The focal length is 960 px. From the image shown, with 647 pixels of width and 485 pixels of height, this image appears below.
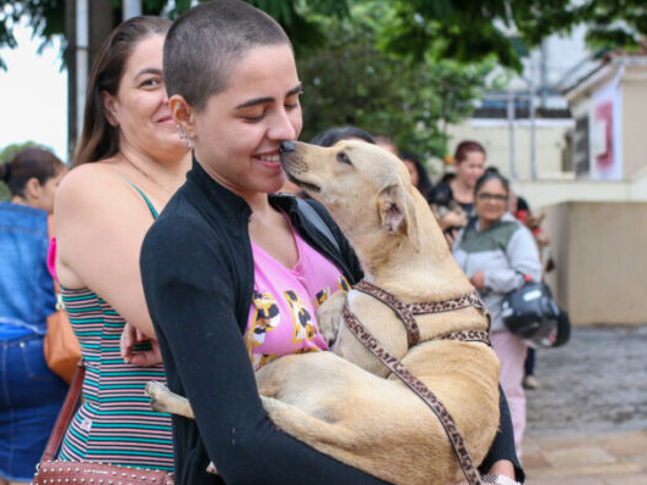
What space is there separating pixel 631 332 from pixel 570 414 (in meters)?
6.35

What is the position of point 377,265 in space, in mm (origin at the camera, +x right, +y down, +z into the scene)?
(132, 56, 2395)

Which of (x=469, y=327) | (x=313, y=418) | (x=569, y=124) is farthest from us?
(x=569, y=124)

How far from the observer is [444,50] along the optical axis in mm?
13109

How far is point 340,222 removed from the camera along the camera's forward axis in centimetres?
251

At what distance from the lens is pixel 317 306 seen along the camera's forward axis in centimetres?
217

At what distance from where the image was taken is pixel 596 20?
12819mm

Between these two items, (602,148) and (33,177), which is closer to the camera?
(33,177)

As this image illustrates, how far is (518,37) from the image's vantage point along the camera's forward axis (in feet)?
48.6

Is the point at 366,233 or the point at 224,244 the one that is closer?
the point at 224,244

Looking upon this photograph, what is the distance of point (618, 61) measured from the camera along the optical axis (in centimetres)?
2468

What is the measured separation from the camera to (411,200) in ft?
7.99

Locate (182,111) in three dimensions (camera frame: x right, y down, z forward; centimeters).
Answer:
(-28, -26, 188)

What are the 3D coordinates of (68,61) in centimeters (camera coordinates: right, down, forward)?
(-192, -136, 715)

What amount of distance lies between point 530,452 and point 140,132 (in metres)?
5.82

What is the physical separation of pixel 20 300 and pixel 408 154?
2.86 metres

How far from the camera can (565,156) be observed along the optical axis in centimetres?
3398

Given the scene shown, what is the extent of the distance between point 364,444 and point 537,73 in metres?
37.8

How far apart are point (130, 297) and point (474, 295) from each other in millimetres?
790

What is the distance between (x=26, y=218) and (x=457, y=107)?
1905cm

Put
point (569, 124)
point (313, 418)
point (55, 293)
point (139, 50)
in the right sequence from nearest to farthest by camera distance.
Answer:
point (313, 418) → point (139, 50) → point (55, 293) → point (569, 124)

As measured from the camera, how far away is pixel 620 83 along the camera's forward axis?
2512 centimetres
